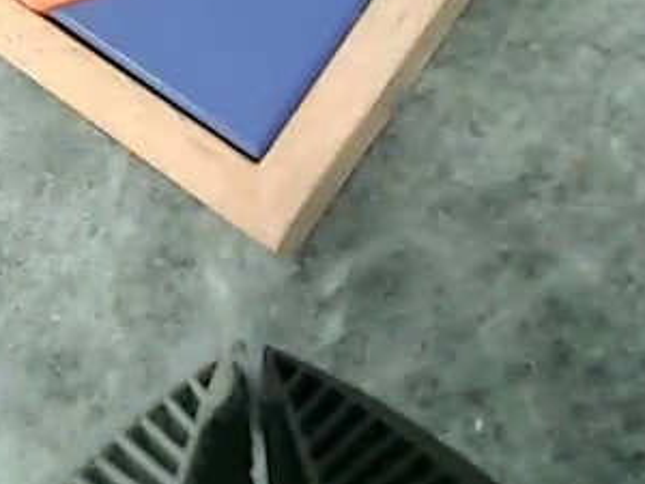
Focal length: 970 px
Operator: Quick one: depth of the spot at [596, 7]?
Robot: From the lens, the spot at [596, 7] is about 0.147 m away.
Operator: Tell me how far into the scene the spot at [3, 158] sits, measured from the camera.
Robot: The distance from the camera to the spot at [3, 158] is 0.173 m.
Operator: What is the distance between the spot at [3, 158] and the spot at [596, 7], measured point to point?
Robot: The spot at [3, 158] and the spot at [596, 7] are 0.104 m apart.
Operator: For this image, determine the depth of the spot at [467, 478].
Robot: From the viewpoint of this photo, the spot at [467, 478] is 0.098 m away.
